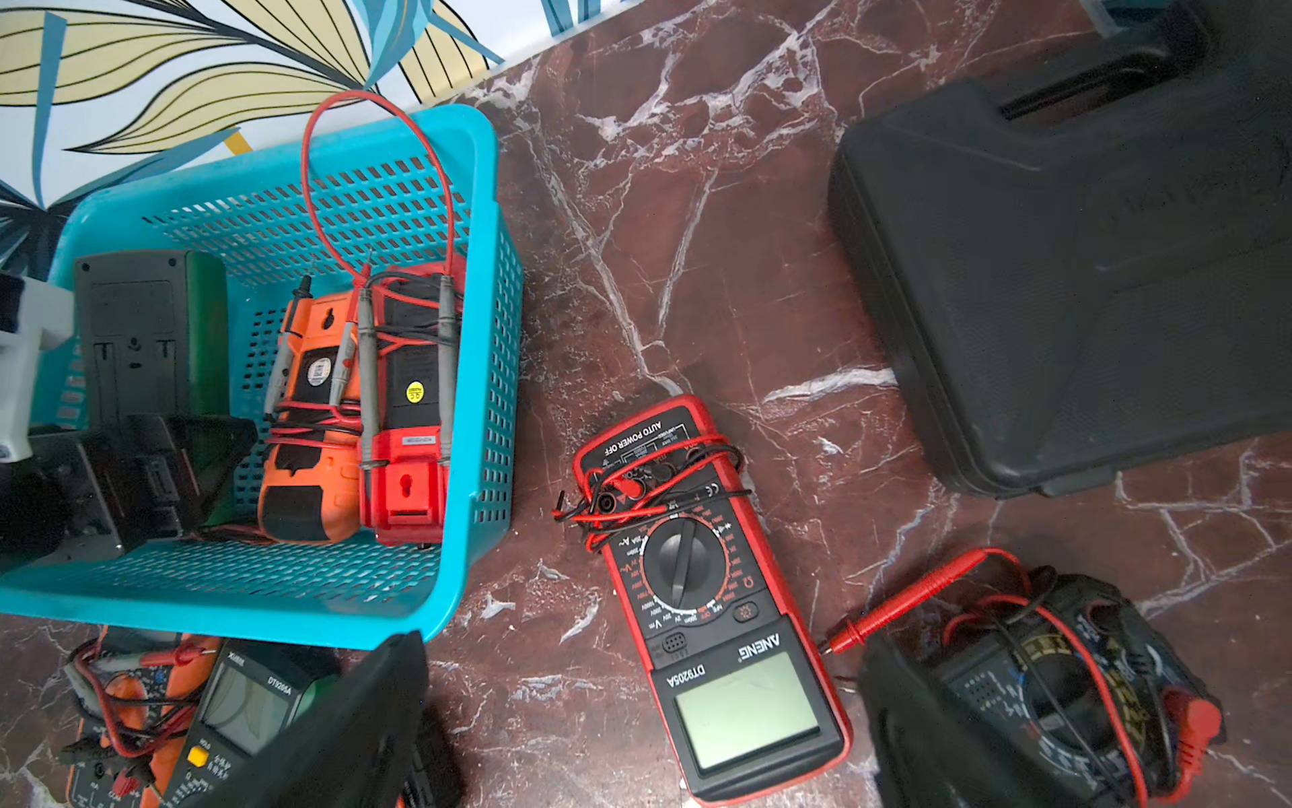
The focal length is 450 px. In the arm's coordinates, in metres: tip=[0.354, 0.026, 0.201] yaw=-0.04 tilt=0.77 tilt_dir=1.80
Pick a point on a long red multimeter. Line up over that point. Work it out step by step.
Long red multimeter: pixel (706, 616)
Where the gripper would land: (708, 583)
Offset right in the picture: about -0.001 m
Offset up in the picture: about -0.016 m
Picture right, in the arm's axes = (cos(yaw), sin(yaw)) = (cos(-0.04), sin(-0.04)) = (0.999, -0.040)
Picture up, in the arm's axes = (-sin(yaw), cos(yaw)) = (0.040, 0.999)
Move = offset right * picture right + offset up * picture up = -0.001 * (0.999, -0.040) + (-0.016) * (0.040, 0.999) = (-0.002, -0.016) m
Target = tip + move = (0.354, 0.026) + (-0.002, -0.016) = (0.352, 0.010) m
Distance to move = sqrt((-0.002)^2 + (-0.016)^2) = 0.016 m
Already lined up (within 0.02 m)? 0.016 < 0.02, so yes
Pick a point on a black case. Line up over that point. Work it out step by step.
Black case: pixel (1083, 279)
Where the gripper would land: (708, 583)
Offset right in the picture: about 0.168 m
Offset up in the picture: about 0.123 m
Picture right, in the arm's axes = (cos(yaw), sin(yaw)) = (cos(-0.04), sin(-0.04)) = (0.999, -0.040)
Picture up, in the arm's axes = (-sin(yaw), cos(yaw)) = (0.040, 0.999)
Move = offset right * picture right + offset up * picture up = 0.168 * (0.999, -0.040) + 0.123 * (0.040, 0.999) = (0.173, 0.116) m
Target = tip + move = (0.354, 0.026) + (0.173, 0.116) = (0.527, 0.142) m
Distance to move = sqrt(0.173^2 + 0.116^2) = 0.208 m
Already lined up (within 0.02 m)? 0.208 >= 0.02, so no
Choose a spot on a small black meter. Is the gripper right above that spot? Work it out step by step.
Small black meter: pixel (1064, 684)
Where the gripper would land: (708, 583)
Offset right in the picture: about 0.149 m
Offset up in the picture: about -0.033 m
Picture right, in the arm's axes = (cos(yaw), sin(yaw)) = (cos(-0.04), sin(-0.04)) = (0.999, -0.040)
Picture up, in the arm's axes = (-sin(yaw), cos(yaw)) = (0.040, 0.999)
Move = offset right * picture right + offset up * picture up = 0.149 * (0.999, -0.040) + (-0.033) * (0.040, 0.999) = (0.148, -0.039) m
Target = tip + move = (0.354, 0.026) + (0.148, -0.039) = (0.502, -0.013) m
Distance to move = sqrt(0.148^2 + (-0.039)^2) = 0.153 m
Lined up (within 0.02 m)? 0.153 >= 0.02, so no
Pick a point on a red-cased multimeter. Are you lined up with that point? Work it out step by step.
Red-cased multimeter: pixel (409, 392)
Where the gripper would land: (708, 583)
Offset right in the picture: about -0.181 m
Offset up in the picture: about 0.101 m
Picture right, in the arm's axes = (cos(yaw), sin(yaw)) = (cos(-0.04), sin(-0.04)) = (0.999, -0.040)
Picture up, in the arm's axes = (-sin(yaw), cos(yaw)) = (0.040, 0.999)
Move = offset right * picture right + offset up * picture up = -0.181 * (0.999, -0.040) + 0.101 * (0.040, 0.999) = (-0.177, 0.108) m
Target = tip + move = (0.354, 0.026) + (-0.177, 0.108) = (0.177, 0.134) m
Distance to move = sqrt((-0.177)^2 + 0.108^2) = 0.207 m
Lined up (within 0.02 m)? 0.207 >= 0.02, so no
